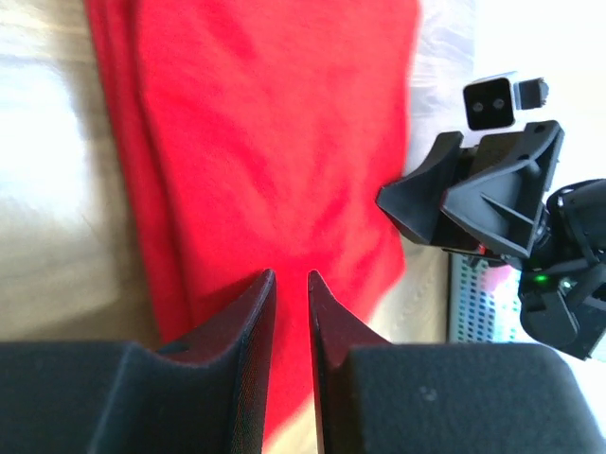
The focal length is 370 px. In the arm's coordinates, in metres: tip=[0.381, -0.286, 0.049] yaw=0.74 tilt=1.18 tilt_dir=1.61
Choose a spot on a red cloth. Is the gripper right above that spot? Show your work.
Red cloth: at (258, 113)
Going straight down, the gripper lands at: (266, 275)
Error right in the picture ≈ -0.004 m
Error up in the picture ≈ 0.066 m
Picture right, in the arm's axes = (cos(yaw), sin(yaw)) = (cos(0.74), sin(0.74)) = (0.738, 0.674)
Picture up, in the arm's axes = (-sin(yaw), cos(yaw)) = (-0.674, 0.738)
Move = error right × picture right + error up × picture up = -0.004 × (0.738, 0.674) + 0.066 × (-0.674, 0.738) = (-0.047, 0.046) m
New position = tip + move = (0.381, -0.286) + (-0.047, 0.046) = (0.334, -0.240) m
Distance to move = √((-0.047)² + 0.046²) = 0.066 m
Lined up (within 0.02 m)? 0.066 ≥ 0.02, so no
